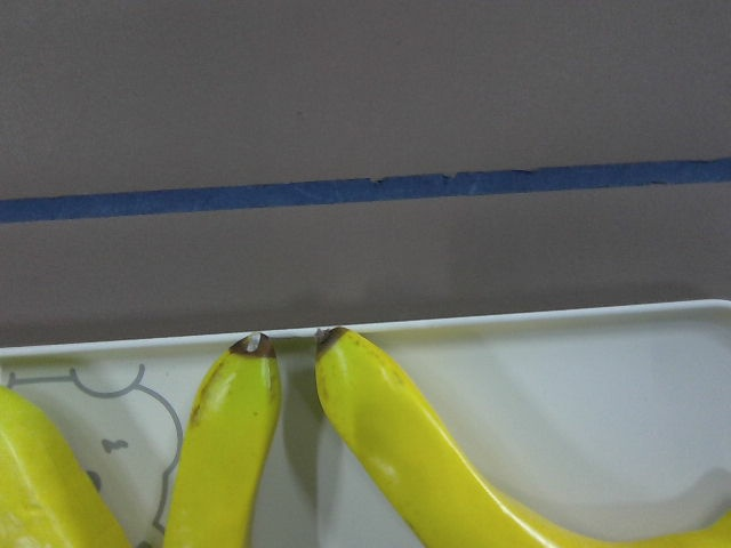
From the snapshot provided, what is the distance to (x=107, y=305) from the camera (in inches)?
8.80

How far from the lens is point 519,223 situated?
224 millimetres

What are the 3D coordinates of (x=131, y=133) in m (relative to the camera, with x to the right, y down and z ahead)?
(-0.099, -0.061, 0.224)

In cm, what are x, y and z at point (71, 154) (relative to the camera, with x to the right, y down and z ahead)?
(-12.5, -5.2, 22.4)

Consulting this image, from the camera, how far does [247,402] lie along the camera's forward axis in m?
0.189

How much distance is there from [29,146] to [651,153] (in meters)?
0.263

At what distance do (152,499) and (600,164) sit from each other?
23.4 centimetres

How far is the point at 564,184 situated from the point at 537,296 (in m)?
0.049

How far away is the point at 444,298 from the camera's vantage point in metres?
0.223

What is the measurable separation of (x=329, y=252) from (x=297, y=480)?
9.6cm

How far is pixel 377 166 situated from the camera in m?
0.224

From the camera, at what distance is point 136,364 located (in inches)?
8.73

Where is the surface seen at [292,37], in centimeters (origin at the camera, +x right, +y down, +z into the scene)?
(-3.1, -10.1, 22.4)

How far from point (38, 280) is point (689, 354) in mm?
275

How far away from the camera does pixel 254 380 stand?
0.191 meters

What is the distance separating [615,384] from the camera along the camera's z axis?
22.2 centimetres

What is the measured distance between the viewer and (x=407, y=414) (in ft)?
0.617

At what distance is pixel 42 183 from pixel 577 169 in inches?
8.89
